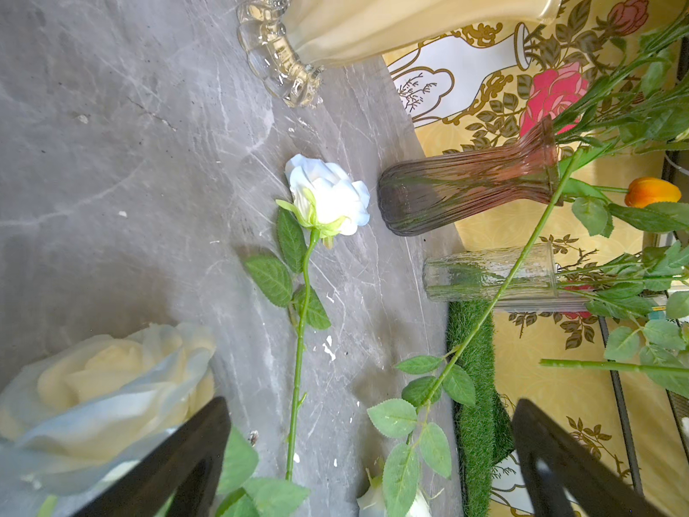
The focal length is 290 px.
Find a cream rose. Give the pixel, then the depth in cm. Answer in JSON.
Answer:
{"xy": [98, 393], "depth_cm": 12.4}

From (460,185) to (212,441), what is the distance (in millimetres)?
351

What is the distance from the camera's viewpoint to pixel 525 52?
1.420ft

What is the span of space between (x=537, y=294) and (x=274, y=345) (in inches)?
14.75

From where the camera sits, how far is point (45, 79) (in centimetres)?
15.7

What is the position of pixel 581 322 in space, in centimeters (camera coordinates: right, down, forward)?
(65.4, 16.6, 74.9)

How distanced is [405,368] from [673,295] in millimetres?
428

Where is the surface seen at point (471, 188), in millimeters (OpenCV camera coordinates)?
(159, -83, 348)

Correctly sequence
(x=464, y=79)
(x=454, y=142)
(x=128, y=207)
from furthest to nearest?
1. (x=454, y=142)
2. (x=464, y=79)
3. (x=128, y=207)

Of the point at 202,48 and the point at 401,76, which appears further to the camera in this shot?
the point at 401,76

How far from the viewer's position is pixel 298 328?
0.26 meters

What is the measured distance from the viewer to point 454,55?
1.542ft

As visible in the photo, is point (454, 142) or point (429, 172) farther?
point (454, 142)

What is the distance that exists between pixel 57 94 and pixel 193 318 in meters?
0.13

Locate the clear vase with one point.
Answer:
(492,277)

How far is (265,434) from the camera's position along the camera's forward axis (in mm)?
234

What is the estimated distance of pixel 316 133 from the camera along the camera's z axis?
12.60 inches

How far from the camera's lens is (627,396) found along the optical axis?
610mm

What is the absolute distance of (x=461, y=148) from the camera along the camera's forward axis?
58.7 cm
